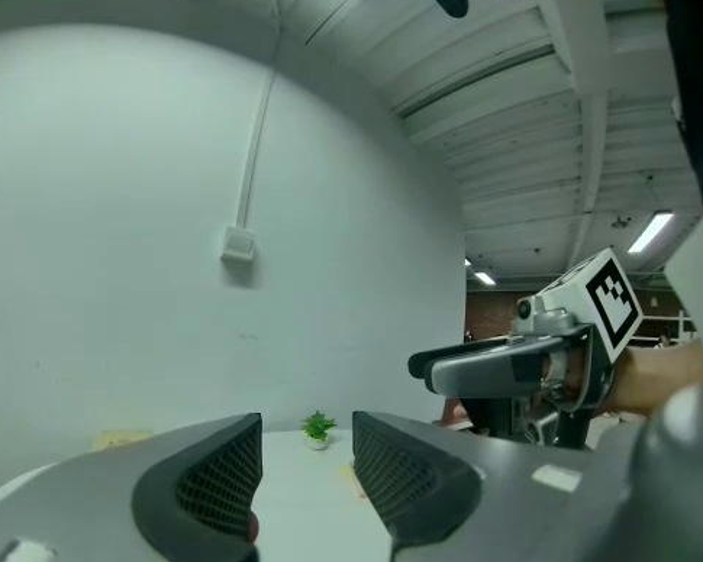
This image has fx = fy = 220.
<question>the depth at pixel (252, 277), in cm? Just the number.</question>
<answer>61.3</answer>
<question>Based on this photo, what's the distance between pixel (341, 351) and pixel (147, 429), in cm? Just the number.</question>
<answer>71.3</answer>
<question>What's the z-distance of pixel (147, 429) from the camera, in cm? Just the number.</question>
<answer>33.3</answer>
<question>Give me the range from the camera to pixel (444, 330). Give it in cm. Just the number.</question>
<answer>157.9</answer>
